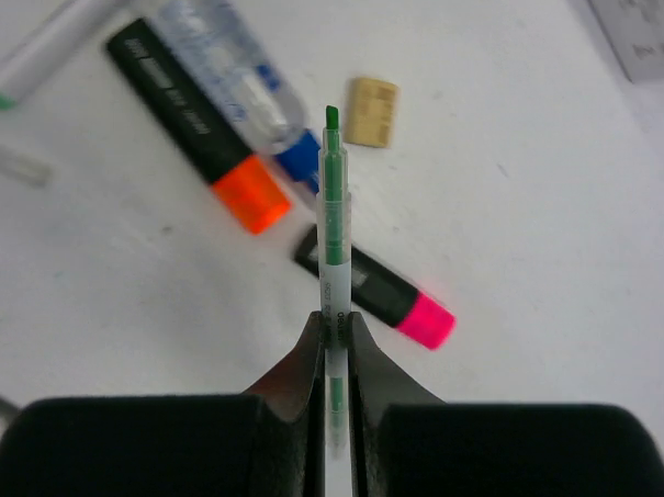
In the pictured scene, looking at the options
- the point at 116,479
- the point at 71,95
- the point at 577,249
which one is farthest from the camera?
the point at 577,249

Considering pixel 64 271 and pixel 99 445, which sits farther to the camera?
pixel 64 271

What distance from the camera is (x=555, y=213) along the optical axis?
11.00 inches

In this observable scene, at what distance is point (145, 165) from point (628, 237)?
318 millimetres

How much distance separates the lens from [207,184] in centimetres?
20.8

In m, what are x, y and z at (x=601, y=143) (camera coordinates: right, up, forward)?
(0.177, 0.069, 0.278)

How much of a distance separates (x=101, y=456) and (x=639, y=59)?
1.074 ft

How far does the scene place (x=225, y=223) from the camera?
22.2cm

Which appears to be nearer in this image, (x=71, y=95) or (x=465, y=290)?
(x=71, y=95)

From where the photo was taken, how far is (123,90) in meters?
0.198

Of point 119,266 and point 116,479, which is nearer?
point 116,479

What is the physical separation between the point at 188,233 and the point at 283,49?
0.334 feet

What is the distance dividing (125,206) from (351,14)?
146 mm

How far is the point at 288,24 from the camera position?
21.1 centimetres

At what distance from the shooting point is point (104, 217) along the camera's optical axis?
20.6cm

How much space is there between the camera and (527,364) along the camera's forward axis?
0.300 meters

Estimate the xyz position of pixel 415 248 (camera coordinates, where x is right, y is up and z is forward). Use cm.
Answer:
(5.0, 0.0, 25.5)

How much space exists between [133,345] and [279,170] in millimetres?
116

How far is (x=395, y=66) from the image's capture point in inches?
9.05

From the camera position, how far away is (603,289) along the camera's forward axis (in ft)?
1.003

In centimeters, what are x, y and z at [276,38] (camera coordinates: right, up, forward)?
(-2.7, 10.1, 21.1)

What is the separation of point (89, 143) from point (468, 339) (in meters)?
0.241

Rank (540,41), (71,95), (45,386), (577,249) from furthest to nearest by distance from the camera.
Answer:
(577,249) > (540,41) > (45,386) > (71,95)
